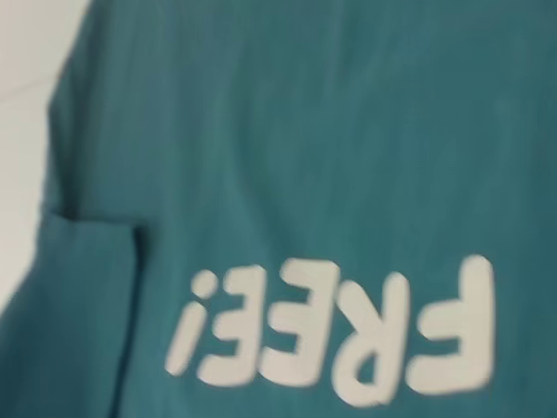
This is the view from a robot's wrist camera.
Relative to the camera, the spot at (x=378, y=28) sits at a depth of 36.5 centimetres.
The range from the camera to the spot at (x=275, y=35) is 42.1 centimetres.
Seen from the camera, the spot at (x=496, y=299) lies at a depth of 27.1 centimetres.
